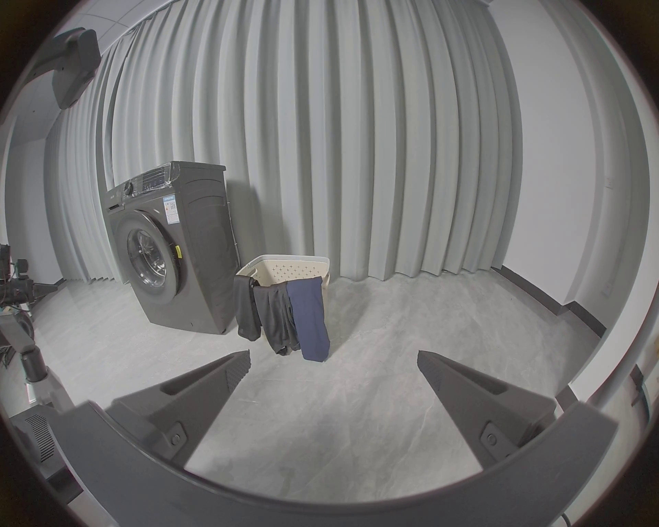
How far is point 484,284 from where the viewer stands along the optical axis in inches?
46.59

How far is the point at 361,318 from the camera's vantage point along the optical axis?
0.953 meters

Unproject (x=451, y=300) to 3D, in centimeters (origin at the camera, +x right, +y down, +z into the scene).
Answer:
(81.9, 24.9, 105.0)

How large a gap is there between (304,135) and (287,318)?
100.6 cm

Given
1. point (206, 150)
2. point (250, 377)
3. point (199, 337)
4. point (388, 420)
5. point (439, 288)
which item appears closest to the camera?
point (388, 420)

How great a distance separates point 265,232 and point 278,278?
362 mm

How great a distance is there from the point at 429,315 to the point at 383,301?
29.0 centimetres

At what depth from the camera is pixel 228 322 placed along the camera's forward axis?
34.65 inches

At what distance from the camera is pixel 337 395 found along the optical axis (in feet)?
1.838

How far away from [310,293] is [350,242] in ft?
2.226

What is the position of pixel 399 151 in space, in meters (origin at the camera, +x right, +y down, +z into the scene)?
(0.434, -0.691, 0.954)

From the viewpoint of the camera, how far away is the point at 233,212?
41.32 inches

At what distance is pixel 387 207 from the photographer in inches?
43.09

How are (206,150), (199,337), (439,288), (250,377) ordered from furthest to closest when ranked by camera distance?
(439,288) > (206,150) > (199,337) > (250,377)

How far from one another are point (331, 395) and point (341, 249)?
3.022ft

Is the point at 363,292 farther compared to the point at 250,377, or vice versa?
the point at 363,292

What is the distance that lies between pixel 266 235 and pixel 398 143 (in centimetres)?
101.2

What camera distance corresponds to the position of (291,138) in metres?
0.904

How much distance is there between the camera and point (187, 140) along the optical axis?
872 millimetres

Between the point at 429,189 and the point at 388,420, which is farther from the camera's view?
the point at 429,189

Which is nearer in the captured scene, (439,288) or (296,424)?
(296,424)

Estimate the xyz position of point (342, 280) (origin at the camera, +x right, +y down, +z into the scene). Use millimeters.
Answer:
(99, 134, 1345)

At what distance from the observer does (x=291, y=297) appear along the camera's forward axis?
59.9 centimetres
